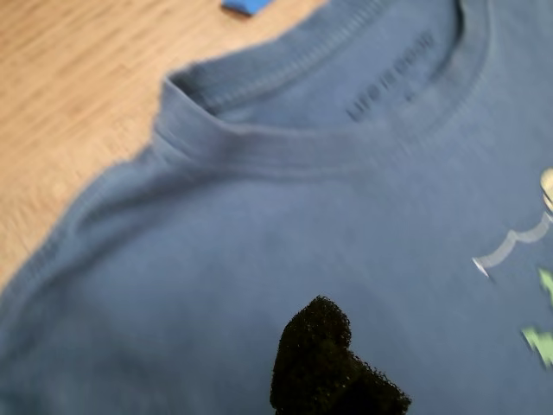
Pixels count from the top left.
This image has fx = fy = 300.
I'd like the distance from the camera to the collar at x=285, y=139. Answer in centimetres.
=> 13.3
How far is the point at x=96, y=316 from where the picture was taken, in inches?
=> 4.6
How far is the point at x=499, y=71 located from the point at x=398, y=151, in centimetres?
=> 7.1
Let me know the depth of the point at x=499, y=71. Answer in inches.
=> 6.0
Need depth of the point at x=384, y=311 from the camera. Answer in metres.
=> 0.130
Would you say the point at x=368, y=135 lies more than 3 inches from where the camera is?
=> yes
